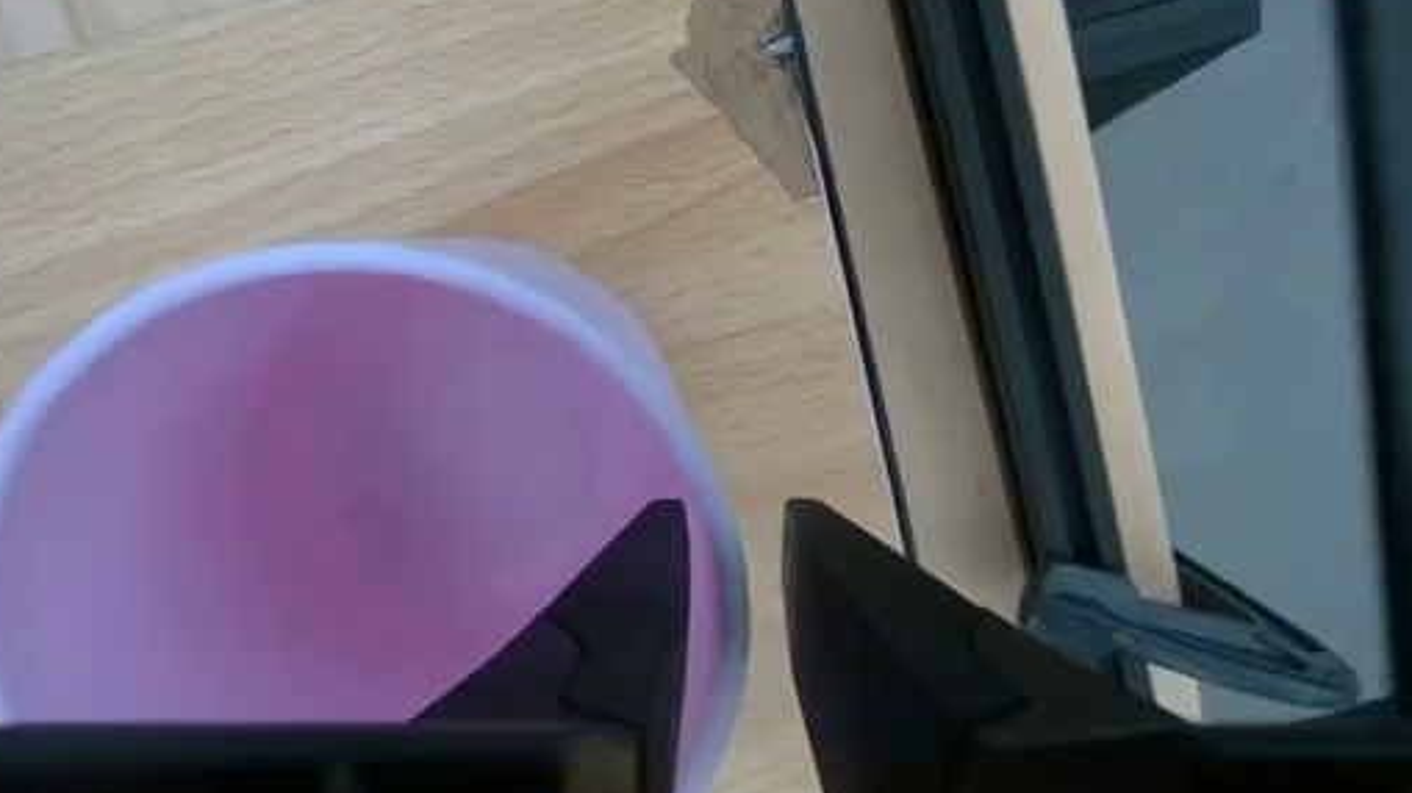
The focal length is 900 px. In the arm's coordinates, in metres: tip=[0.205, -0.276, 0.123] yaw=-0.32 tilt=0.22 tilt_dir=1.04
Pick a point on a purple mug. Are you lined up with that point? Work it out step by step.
Purple mug: at (306, 500)
Going straight down, the gripper lands at: (694, 414)
Offset right in the image ≈ -0.071 m
Offset up in the image ≈ -0.009 m
Image right, in the arm's axes = (cos(yaw), sin(yaw)) = (cos(-0.32), sin(-0.32)) = (0.949, -0.315)
Image up, in the arm's axes = (-sin(yaw), cos(yaw)) = (0.315, 0.949)
Move = offset right · image right + offset up · image up = -0.071 · (0.949, -0.315) + (-0.009) · (0.315, 0.949) = (-0.070, 0.014) m
New position = tip + move = (0.205, -0.276) + (-0.070, 0.014) = (0.135, -0.262) m
Length of the move = √((-0.070)² + 0.014²) = 0.071 m
Lined up (within 0.02 m)? 0.071 ≥ 0.02, so no
